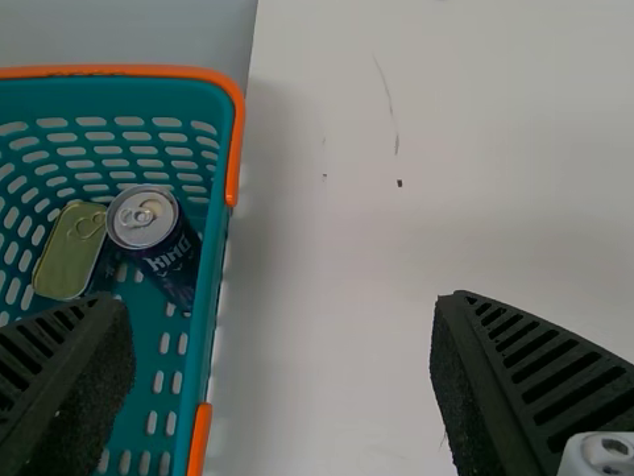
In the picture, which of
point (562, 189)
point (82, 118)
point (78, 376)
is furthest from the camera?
point (82, 118)

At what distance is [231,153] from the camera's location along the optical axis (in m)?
0.336

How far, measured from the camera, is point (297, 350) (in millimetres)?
347

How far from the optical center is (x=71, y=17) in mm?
545

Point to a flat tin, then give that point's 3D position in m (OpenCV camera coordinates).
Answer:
[69, 253], at (-0.237, 0.015, 0.488)

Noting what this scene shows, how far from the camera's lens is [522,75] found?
43.5 cm

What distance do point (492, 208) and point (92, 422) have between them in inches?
13.46

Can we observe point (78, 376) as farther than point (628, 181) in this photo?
No

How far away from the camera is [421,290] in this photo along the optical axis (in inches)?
14.20

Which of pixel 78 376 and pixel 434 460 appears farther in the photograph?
pixel 434 460

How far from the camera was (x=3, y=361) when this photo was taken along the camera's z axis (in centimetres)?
8.8

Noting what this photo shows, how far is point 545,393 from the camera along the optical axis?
0.280 ft

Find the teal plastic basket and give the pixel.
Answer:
(202,334)

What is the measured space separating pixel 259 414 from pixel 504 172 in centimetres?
25.5

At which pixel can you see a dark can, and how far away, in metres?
(164, 248), 0.377 metres

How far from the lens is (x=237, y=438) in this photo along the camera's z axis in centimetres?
32.5

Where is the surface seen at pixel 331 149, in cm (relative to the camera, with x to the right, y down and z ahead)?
(1.2, -7.0, 41.4)

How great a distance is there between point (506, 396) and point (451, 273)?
0.288 metres

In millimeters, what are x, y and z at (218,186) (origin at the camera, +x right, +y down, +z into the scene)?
(-63, -32, 328)

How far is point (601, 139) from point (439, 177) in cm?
13.4
